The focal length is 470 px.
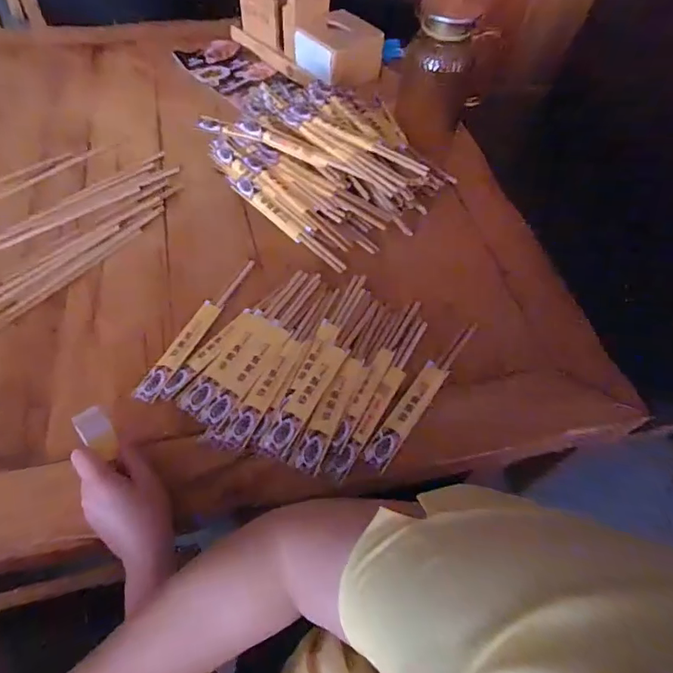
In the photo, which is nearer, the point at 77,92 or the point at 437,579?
the point at 437,579

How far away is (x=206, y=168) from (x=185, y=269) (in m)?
0.234

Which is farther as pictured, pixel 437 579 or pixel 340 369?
pixel 340 369

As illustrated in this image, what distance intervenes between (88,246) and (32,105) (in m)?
0.384

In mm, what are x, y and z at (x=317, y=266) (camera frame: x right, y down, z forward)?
(-28, -99, 671)

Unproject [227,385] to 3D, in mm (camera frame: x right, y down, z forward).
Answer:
(-128, 58, 553)

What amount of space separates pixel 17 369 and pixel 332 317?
38.9 centimetres

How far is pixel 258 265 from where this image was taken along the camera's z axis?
0.674 m

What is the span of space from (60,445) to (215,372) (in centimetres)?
18.3

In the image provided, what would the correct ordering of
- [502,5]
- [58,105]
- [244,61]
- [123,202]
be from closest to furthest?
[123,202] → [58,105] → [244,61] → [502,5]

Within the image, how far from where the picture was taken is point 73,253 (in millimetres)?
676

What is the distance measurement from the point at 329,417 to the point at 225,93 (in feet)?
2.489

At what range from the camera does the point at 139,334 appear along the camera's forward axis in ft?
1.965

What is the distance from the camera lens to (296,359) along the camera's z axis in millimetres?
572

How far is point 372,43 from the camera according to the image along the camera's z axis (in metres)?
0.946

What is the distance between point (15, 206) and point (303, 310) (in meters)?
0.500

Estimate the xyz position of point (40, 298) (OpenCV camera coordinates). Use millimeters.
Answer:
(-396, -52, 631)

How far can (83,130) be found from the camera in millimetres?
837

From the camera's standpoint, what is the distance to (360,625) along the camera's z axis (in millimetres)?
253

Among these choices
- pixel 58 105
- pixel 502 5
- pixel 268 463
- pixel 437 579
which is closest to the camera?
pixel 437 579

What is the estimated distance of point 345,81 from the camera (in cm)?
96.3

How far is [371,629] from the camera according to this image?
0.249m
